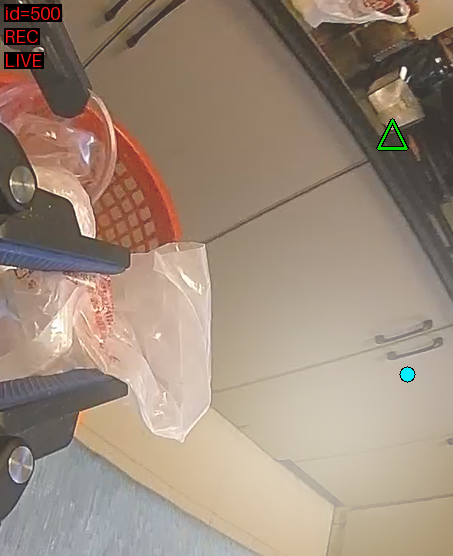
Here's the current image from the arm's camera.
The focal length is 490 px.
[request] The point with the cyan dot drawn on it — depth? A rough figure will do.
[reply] About 1.01 m.
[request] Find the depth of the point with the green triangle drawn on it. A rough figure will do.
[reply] About 0.72 m.
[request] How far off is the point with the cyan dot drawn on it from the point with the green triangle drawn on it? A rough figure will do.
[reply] About 0.55 m.
